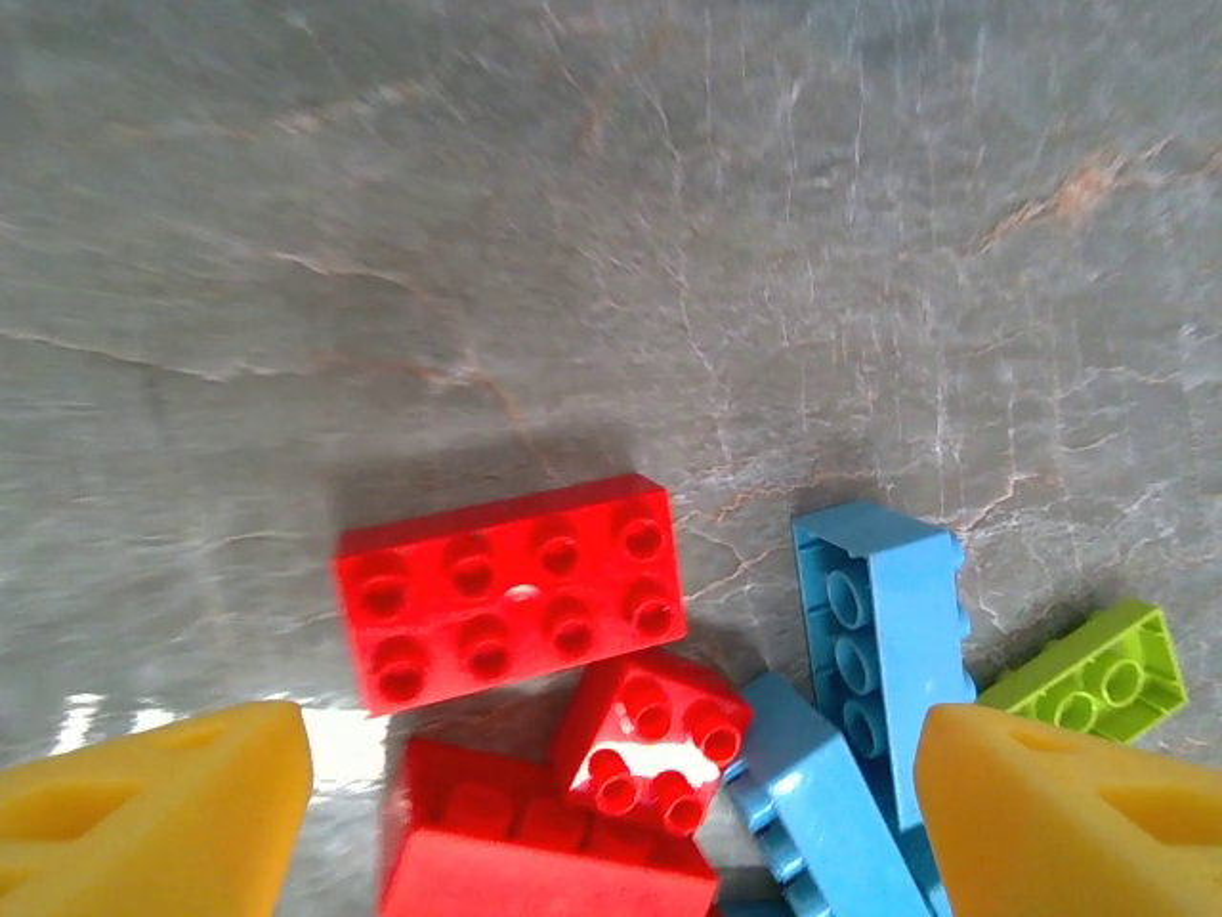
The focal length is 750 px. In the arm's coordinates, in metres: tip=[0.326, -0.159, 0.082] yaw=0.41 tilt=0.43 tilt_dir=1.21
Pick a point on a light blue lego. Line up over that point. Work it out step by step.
Light blue lego: pixel (795, 784)
Going straight down, the gripper lands at: (530, 606)
Gap right in the image ≈ 0.051 m
Gap up in the image ≈ -0.038 m
Image right, in the arm's axes = (cos(yaw), sin(yaw)) = (cos(0.41), sin(0.41)) = (0.917, 0.399)
Image up, in the arm's axes = (-sin(yaw), cos(yaw)) = (-0.399, 0.917)
Move = gap right · image right + gap up · image up = 0.051 · (0.917, 0.399) + (-0.038) · (-0.399, 0.917) = (0.062, -0.014) m
New position = tip + move = (0.326, -0.159) + (0.062, -0.014) = (0.388, -0.173) m
Length of the move = √(0.062² + (-0.014)²) = 0.064 m
Lined up to begin with (within 0.02 m)? 0.064 ≥ 0.02, so no
